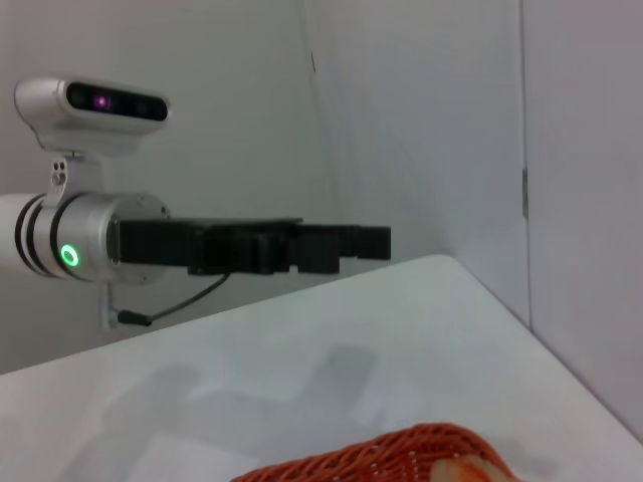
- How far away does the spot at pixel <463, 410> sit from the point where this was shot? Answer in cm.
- about 49.2 centimeters
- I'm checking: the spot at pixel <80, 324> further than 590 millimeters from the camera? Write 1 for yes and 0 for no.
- 1
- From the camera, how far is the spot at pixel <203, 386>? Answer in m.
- about 0.581 meters
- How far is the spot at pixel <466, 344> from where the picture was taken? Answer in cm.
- about 56.5 centimeters
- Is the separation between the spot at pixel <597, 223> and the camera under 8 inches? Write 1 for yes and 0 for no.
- 0
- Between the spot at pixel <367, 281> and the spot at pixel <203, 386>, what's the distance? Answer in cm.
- about 22.1 centimeters
